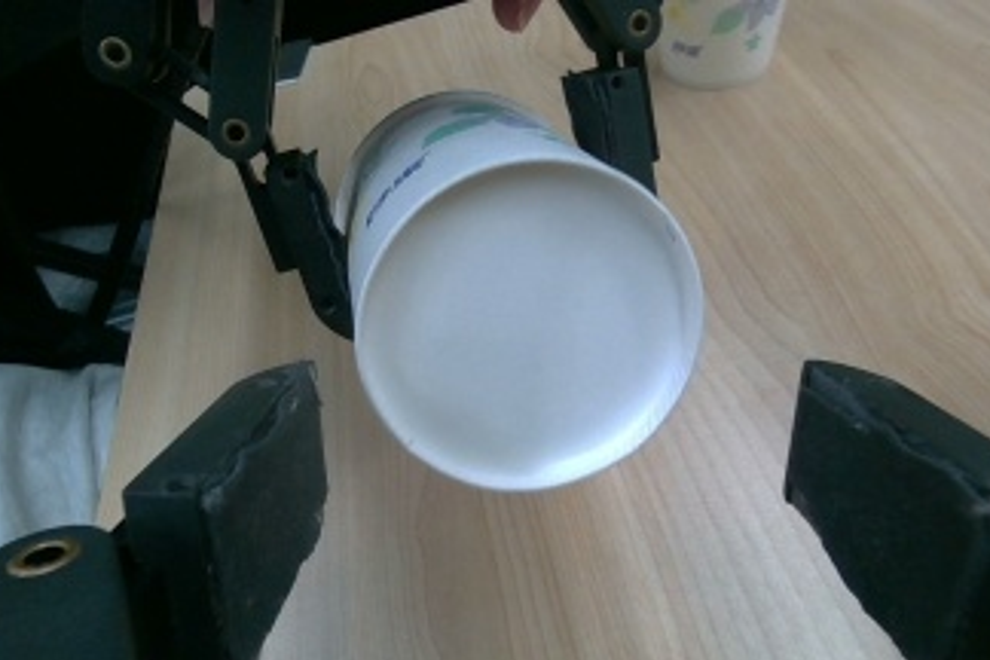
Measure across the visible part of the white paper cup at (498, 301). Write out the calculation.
Actual size ≈ 5.5 cm
Endpoints: (404, 443), (594, 159)
Size in the image = √((594 - 404)² + (443 - 159)²) = 342 px
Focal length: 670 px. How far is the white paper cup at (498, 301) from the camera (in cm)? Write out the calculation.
Depth = focal length × actual size / size in the image = 670 × 5.5 / 342 = 10.8 cm
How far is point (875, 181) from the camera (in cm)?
26.4
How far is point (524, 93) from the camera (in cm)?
34.8
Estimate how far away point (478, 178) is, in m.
0.100
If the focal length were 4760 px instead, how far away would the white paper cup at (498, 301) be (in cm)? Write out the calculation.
Depth = focal length × actual size / size in the image = 4760 × 5.5 / 342 = 76.5 cm
